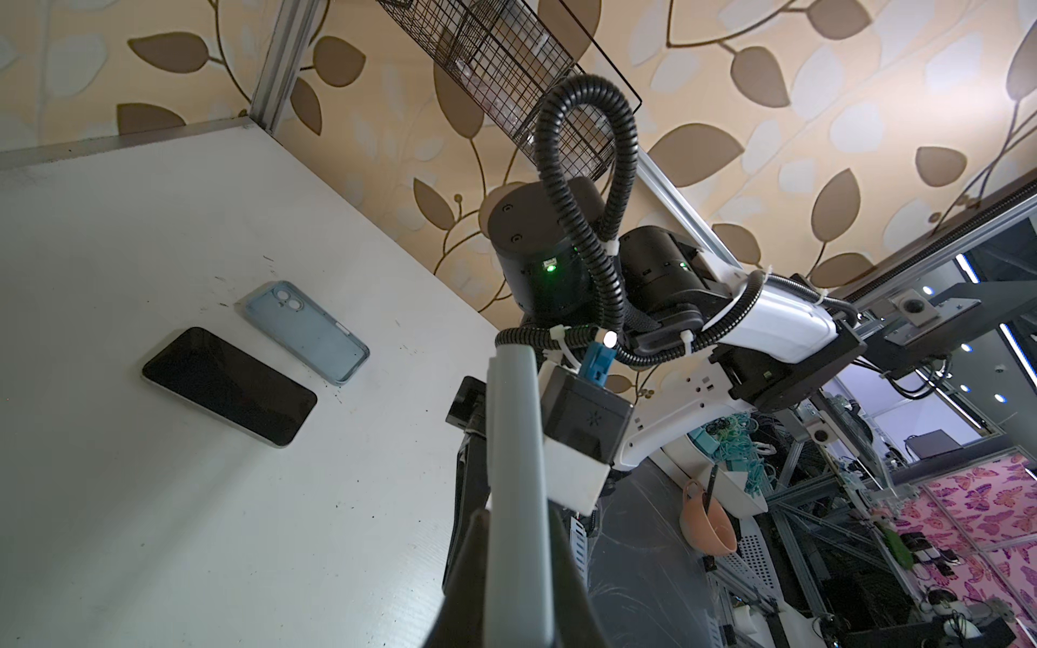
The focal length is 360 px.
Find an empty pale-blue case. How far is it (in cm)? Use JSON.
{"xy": [305, 333], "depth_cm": 47.7}
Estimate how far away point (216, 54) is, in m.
0.53
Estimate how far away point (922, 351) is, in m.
0.59
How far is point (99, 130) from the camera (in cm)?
45.3
